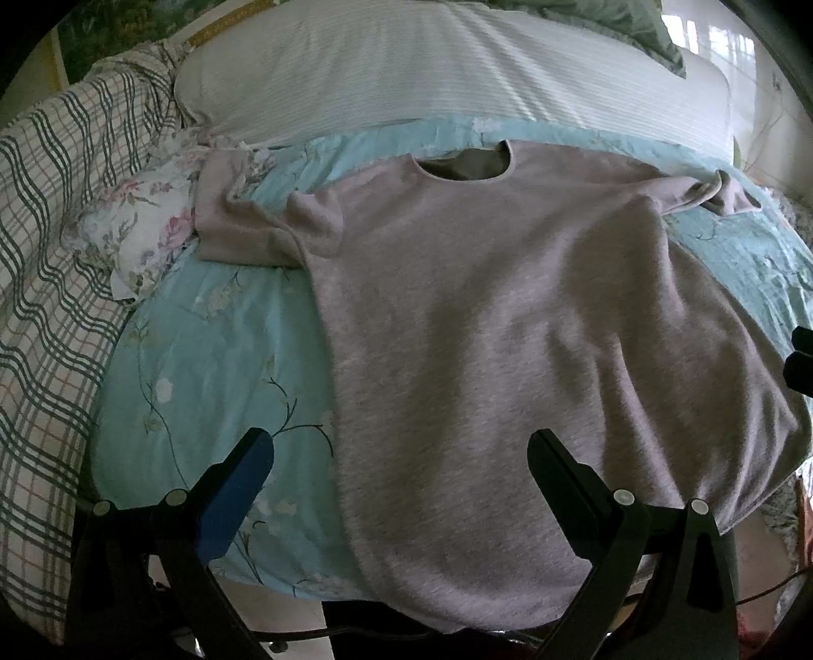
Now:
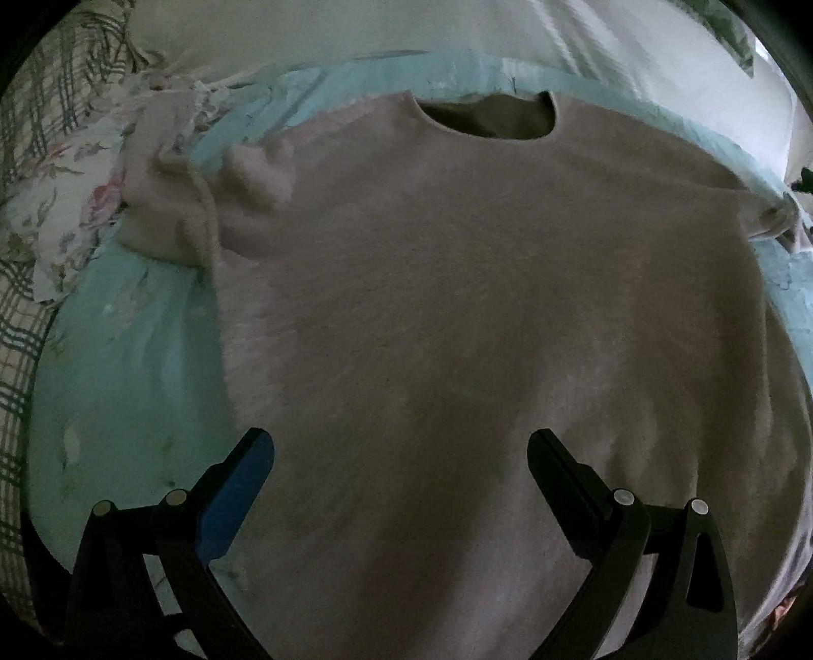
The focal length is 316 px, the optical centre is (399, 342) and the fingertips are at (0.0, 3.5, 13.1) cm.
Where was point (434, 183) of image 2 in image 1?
[430, 211]
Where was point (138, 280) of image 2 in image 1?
[229, 279]
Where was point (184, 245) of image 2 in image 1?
[274, 252]
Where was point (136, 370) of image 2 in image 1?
[235, 328]
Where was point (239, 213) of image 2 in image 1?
[307, 235]
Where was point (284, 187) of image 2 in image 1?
[337, 219]
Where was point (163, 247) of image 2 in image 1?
[253, 255]
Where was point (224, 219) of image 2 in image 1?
[301, 236]
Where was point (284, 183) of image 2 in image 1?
[336, 216]
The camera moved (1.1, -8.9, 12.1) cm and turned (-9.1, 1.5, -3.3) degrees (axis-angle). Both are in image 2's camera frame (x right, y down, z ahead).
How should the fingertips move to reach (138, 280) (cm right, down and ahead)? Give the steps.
Same point in image 1: (229, 279)
Lens distortion: too large to triangulate
Depth ~ 19.8 cm
Right of the camera ~ -22.5 cm
Down from the camera ~ -5.3 cm
From the fingertips = (right, down, depth) - fingertips = (-22.5, -5.3, 19.8) - (0.0, 3.5, 13.1) = (-22.5, -8.8, 6.7) cm
Between the fingers? no
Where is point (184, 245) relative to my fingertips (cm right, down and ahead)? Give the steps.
Same point in image 1: (274, 252)
Lens distortion: too large to triangulate
Depth ~ 19.4 cm
Right of the camera ~ -16.7 cm
Down from the camera ~ -7.5 cm
From the fingertips = (right, down, depth) - fingertips = (-16.7, -7.5, 19.4) - (0.0, 3.5, 13.1) = (-16.7, -11.0, 6.3) cm
Between the fingers? no
